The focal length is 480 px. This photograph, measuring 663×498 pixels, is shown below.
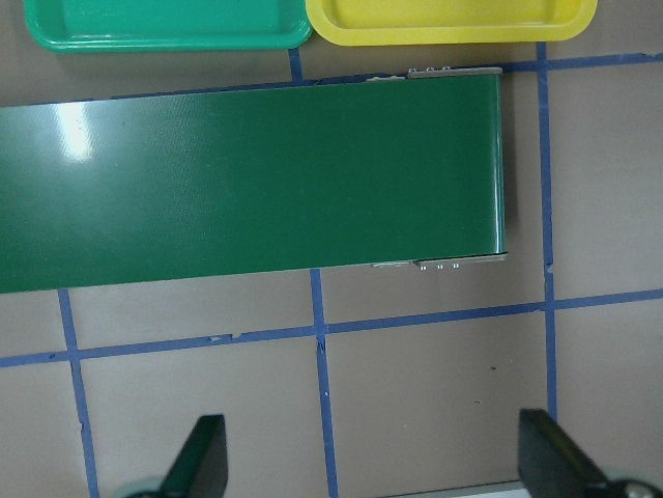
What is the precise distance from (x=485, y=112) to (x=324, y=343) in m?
0.265

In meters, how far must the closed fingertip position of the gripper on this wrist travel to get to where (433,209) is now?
0.273

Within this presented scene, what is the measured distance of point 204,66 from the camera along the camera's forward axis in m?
0.451

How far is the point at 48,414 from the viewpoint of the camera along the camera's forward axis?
48.6 centimetres

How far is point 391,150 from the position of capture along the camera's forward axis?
401 millimetres

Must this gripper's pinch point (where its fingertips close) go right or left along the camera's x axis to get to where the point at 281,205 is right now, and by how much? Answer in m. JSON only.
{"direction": "left", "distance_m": 0.055}

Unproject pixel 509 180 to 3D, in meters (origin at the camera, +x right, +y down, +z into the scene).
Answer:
(0.174, -0.069, 0.479)

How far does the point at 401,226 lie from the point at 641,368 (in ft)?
1.072

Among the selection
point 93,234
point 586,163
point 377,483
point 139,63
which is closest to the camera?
point 93,234

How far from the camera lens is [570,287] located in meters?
0.497

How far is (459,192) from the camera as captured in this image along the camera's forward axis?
0.407m

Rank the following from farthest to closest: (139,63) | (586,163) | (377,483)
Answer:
(377,483) → (586,163) → (139,63)

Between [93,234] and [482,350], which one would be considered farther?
[482,350]

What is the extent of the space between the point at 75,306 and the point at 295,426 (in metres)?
0.251

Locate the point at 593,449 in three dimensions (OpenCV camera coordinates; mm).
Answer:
(282, 218, 522)

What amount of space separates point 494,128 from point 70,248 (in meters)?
0.365

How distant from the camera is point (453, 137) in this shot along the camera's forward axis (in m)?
0.402

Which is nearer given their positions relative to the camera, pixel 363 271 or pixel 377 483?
pixel 363 271

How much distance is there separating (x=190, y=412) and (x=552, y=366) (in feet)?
1.247

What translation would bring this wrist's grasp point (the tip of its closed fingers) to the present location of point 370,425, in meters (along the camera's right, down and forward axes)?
(0.027, 0.127, 0.344)

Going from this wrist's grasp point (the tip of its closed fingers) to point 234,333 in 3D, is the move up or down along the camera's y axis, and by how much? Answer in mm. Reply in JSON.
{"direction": "down", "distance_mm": 27}

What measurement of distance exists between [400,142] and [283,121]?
98 mm

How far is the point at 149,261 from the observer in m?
0.400

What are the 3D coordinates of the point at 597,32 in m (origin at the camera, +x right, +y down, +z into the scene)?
(0.255, -0.209, 0.464)

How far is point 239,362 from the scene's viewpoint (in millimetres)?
488

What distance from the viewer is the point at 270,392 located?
1.622 feet
